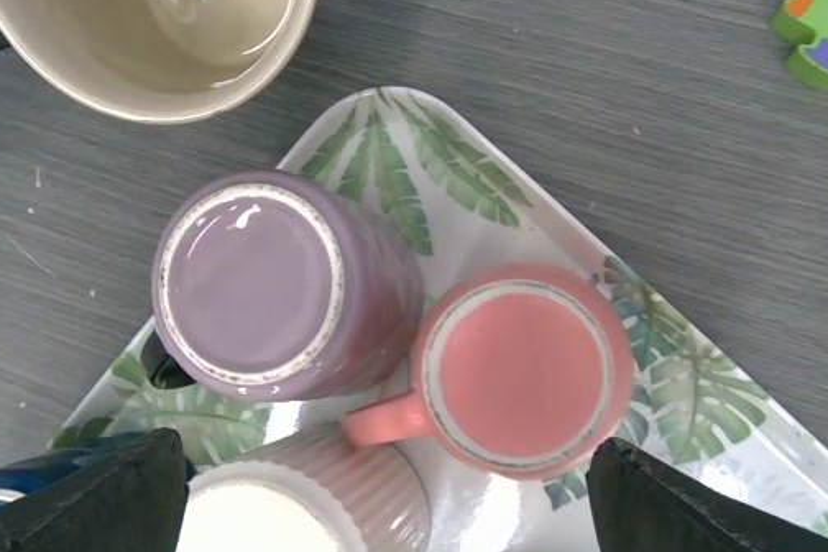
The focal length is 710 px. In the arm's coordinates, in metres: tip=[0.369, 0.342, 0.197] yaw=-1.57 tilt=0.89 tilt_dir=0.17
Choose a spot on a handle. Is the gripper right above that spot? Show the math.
Handle: pixel (395, 419)
Spot straight below the gripper: (436, 426)
Gap right in the image ≈ -0.016 m
Gap up in the image ≈ 0.001 m
Image right, in the arm's axes = (cos(yaw), sin(yaw)) = (cos(-1.57), sin(-1.57)) = (0.001, -1.000)
Image up, in the arm's axes = (-sin(yaw), cos(yaw)) = (1.000, 0.001)
Move = gap right × image right + gap up × image up = -0.016 × (0.001, -1.000) + 0.001 × (1.000, 0.001) = (0.001, 0.016) m
Target = tip + move = (0.369, 0.342) + (0.001, 0.016) = (0.370, 0.358) m
Distance to move = √(0.001² + 0.016²) = 0.016 m
Lined up (within 0.02 m)? 0.016 < 0.02, so yes
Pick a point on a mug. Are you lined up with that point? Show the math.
Mug: pixel (516, 398)
Spot straight below the gripper: (436, 426)
Gap right in the image ≈ 0.025 m
Gap up in the image ≈ 0.009 m
Image right, in the arm's axes = (cos(yaw), sin(yaw)) = (cos(-1.57), sin(-1.57)) = (0.001, -1.000)
Image up, in the arm's axes = (-sin(yaw), cos(yaw)) = (1.000, 0.001)
Move = gap right × image right + gap up × image up = 0.025 × (0.001, -1.000) + 0.009 × (1.000, 0.001) = (0.009, -0.025) m
Target = tip + move = (0.369, 0.342) + (0.009, -0.025) = (0.378, 0.317) m
Distance to move = √(0.009² + (-0.025)²) = 0.027 m
Lined up (within 0.02 m)? 0.027 ≥ 0.02, so no
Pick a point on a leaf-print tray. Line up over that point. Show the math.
Leaf-print tray: pixel (390, 148)
Spot straight below the gripper: (436, 426)
Gap right in the image ≈ -0.036 m
Gap up in the image ≈ 0.118 m
Image right, in the arm's axes = (cos(yaw), sin(yaw)) = (cos(-1.57), sin(-1.57)) = (0.001, -1.000)
Image up, in the arm's axes = (-sin(yaw), cos(yaw)) = (1.000, 0.001)
Move = gap right × image right + gap up × image up = -0.036 × (0.001, -1.000) + 0.118 × (1.000, 0.001) = (0.118, 0.036) m
Target = tip + move = (0.369, 0.342) + (0.118, 0.036) = (0.487, 0.378) m
Distance to move = √(0.118² + 0.036²) = 0.123 m
Already lined up (within 0.02 m)? 0.123 ≥ 0.02, so no
